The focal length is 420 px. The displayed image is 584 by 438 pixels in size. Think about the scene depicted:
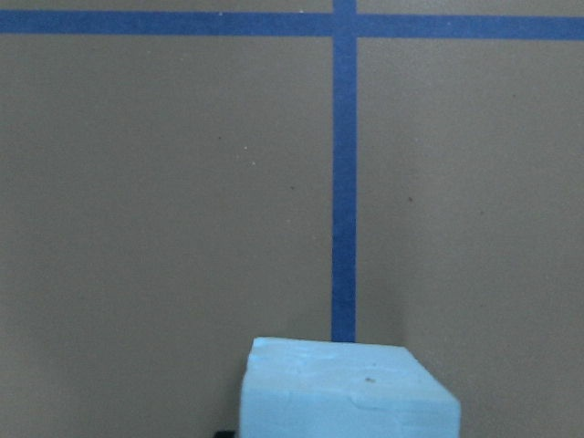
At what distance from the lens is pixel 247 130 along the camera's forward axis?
6.97 inches

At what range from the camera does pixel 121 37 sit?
17.7 cm

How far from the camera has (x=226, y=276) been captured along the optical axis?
175mm

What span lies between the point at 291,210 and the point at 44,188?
4.08 inches

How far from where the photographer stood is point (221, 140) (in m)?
0.18

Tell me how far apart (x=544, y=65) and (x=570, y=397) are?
14.1 centimetres

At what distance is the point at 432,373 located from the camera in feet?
0.57

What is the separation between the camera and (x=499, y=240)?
0.18 m

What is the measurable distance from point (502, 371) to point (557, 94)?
0.393 feet

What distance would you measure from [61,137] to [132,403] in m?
0.12

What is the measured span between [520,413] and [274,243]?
12.5 cm

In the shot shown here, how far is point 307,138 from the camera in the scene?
17.7cm

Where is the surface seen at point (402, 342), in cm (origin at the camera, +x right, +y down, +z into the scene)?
(4.6, 5.2, 17.5)

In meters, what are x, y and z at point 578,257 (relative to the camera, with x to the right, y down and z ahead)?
(0.121, 0.017, 0.177)

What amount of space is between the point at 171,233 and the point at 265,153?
0.05m

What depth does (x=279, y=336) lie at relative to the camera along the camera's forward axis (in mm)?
175

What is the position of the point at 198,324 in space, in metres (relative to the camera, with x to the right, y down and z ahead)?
(-0.039, 0.044, 0.175)

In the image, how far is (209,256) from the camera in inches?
6.91
